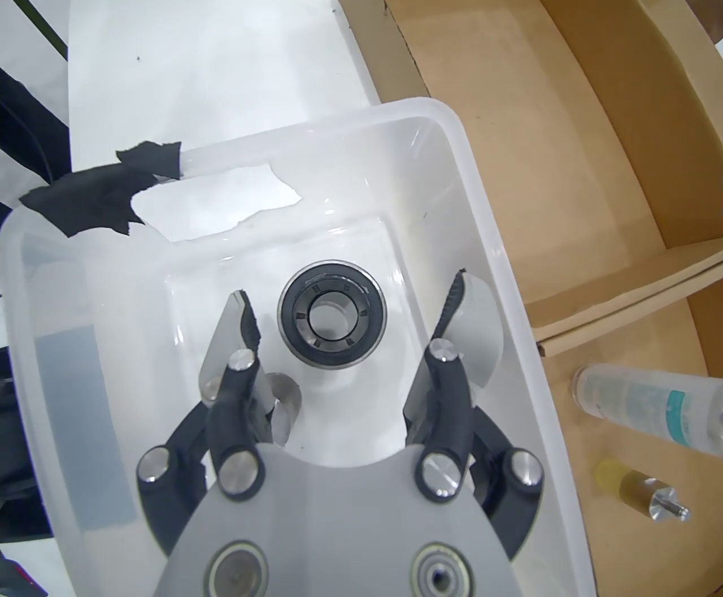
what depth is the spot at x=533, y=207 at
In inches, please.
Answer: 8.1 inches.
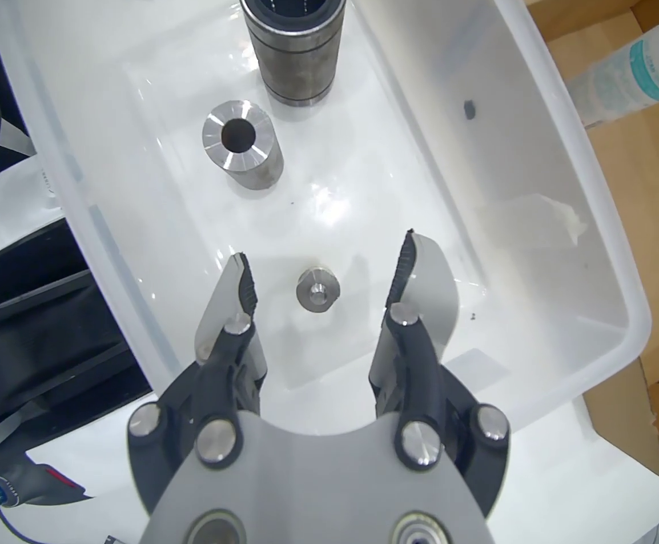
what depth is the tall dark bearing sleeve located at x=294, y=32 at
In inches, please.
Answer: 4.5 inches.
